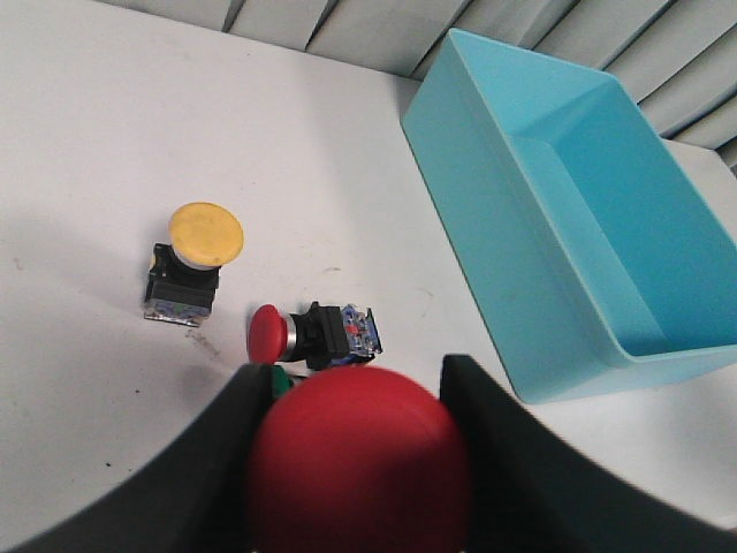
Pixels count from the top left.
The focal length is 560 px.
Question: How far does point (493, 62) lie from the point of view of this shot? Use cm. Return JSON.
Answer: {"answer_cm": 50}

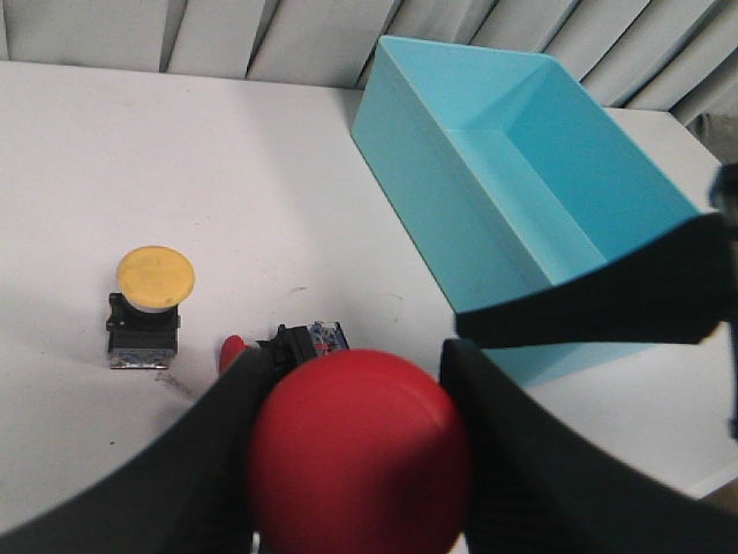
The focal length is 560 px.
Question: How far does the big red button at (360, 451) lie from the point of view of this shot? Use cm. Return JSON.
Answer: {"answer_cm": 9}

